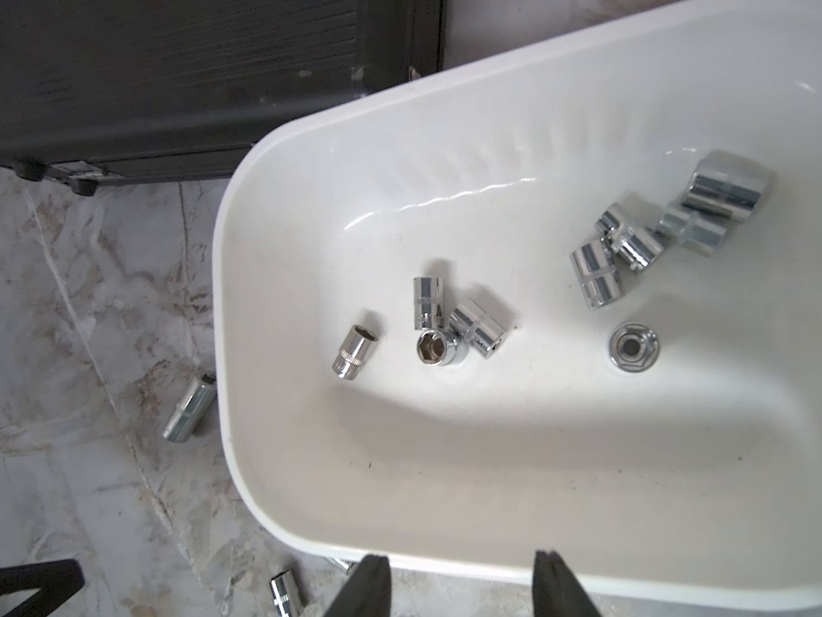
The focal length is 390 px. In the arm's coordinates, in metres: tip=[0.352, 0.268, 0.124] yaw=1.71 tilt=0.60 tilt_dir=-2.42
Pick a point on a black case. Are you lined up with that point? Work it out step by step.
Black case: pixel (117, 91)
Spot straight below the gripper: (537, 469)
Offset right in the image ≈ -0.206 m
Offset up in the image ≈ 0.174 m
Image right, in the arm's axes = (cos(yaw), sin(yaw)) = (cos(1.71), sin(1.71)) = (-0.139, 0.990)
Image up, in the arm's axes = (-sin(yaw), cos(yaw)) = (-0.990, -0.139)
Move = offset right · image right + offset up · image up = -0.206 · (-0.139, 0.990) + 0.174 · (-0.990, -0.139) = (-0.144, -0.228) m
Goal = tip + move = (0.352, 0.268) + (-0.144, -0.228) = (0.208, 0.040) m
Length of the move = √((-0.144)² + (-0.228)²) = 0.270 m
Lined up (within 0.02 m)? 0.270 ≥ 0.02, so no
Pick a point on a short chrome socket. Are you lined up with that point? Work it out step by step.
Short chrome socket: pixel (360, 340)
Spot straight below the gripper: (537, 469)
Offset right in the image ≈ -0.092 m
Offset up in the image ≈ 0.057 m
Image right, in the arm's axes = (cos(yaw), sin(yaw)) = (cos(1.71), sin(1.71)) = (-0.139, 0.990)
Image up, in the arm's axes = (-sin(yaw), cos(yaw)) = (-0.990, -0.139)
Move = offset right · image right + offset up · image up = -0.092 · (-0.139, 0.990) + 0.057 · (-0.990, -0.139) = (-0.044, -0.099) m
Goal = tip + move = (0.352, 0.268) + (-0.044, -0.099) = (0.308, 0.169) m
Length of the move = √((-0.044)² + (-0.099)²) = 0.108 m
Lined up (within 0.02 m)? 0.108 ≥ 0.02, so no
